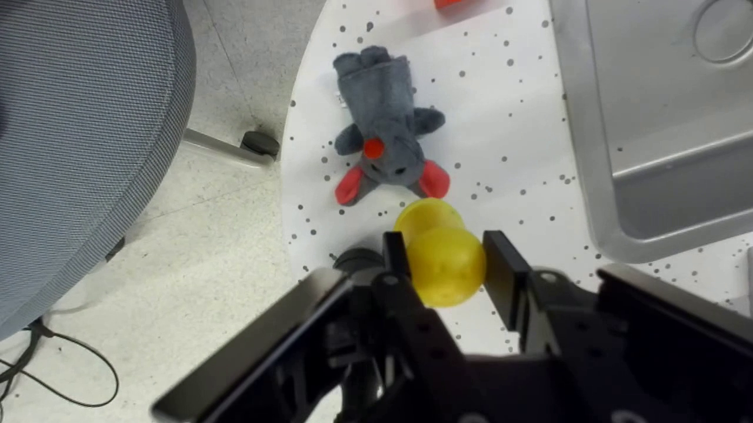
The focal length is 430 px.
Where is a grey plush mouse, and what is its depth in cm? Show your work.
Position in the image: (382, 111)
Endpoints: (381, 47), (392, 185)
Size in pixels = √((392 − 381)² + (185 − 47)²) = 138 px
Physical size ≈ 5.9 cm
Depth = focal length × physical size / size in pixels = 430 × 5.9 / 138 = 18.4 cm
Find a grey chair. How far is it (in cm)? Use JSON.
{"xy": [83, 118], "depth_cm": 30.6}
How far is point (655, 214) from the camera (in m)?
0.242
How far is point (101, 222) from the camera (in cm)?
33.6
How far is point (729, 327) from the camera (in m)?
0.102
